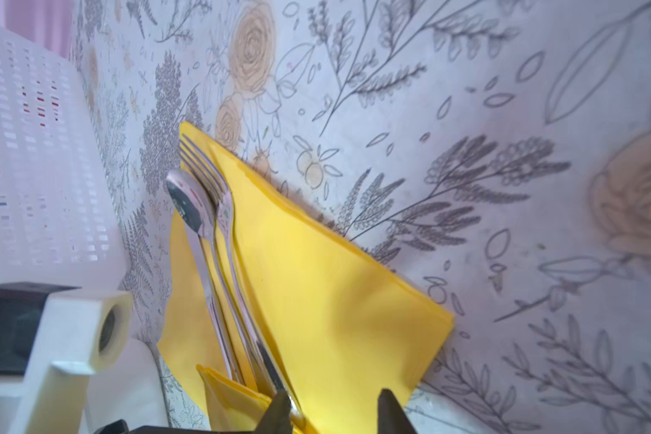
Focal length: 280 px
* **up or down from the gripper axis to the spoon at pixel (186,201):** up
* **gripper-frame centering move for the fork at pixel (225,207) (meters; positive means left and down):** +0.063, -0.030
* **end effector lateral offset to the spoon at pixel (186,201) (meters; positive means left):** +0.090
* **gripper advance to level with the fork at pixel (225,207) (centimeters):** 10.1
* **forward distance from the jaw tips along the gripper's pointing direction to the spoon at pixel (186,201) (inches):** 4.3
